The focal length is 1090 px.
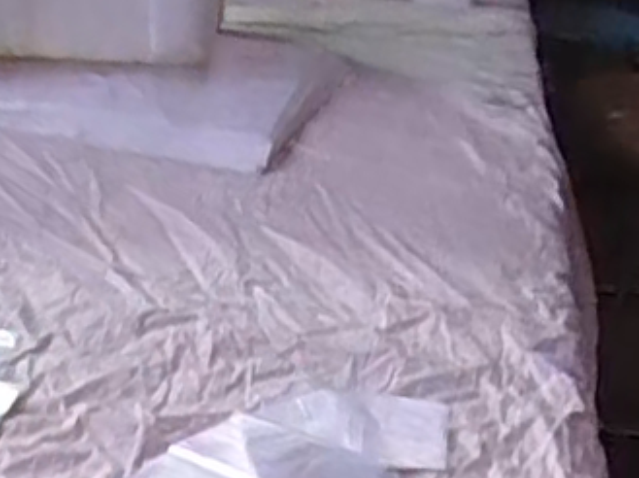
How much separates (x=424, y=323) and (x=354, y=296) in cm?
5.4

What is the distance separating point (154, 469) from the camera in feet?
1.890

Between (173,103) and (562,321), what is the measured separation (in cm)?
42.3

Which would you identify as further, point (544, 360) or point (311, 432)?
point (544, 360)

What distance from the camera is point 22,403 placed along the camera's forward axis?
61.6cm

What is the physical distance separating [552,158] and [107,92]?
16.23 inches

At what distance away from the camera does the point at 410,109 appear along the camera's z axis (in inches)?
41.93

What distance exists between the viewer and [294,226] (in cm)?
81.9

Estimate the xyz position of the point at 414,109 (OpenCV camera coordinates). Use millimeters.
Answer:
(93, -126, 1071)

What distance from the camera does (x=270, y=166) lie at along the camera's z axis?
36.13 inches

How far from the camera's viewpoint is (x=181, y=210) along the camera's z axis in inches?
33.09

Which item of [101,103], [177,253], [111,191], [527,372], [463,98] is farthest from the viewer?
[463,98]

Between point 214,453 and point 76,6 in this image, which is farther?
point 76,6

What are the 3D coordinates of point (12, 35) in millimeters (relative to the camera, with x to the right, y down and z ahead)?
(-302, -200, 1051)

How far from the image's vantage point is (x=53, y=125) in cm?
95.5

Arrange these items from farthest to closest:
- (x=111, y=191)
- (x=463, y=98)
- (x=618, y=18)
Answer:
(x=618, y=18) → (x=463, y=98) → (x=111, y=191)

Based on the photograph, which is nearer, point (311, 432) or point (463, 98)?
point (311, 432)

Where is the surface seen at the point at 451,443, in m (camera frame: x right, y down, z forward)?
(0.072, 0.112, 0.615)

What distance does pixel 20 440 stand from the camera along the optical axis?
59.3 centimetres

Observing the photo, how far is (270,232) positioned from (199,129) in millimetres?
183

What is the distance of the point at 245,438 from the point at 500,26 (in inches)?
35.18

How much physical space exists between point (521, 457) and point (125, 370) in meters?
0.234

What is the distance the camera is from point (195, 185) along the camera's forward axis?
2.909ft
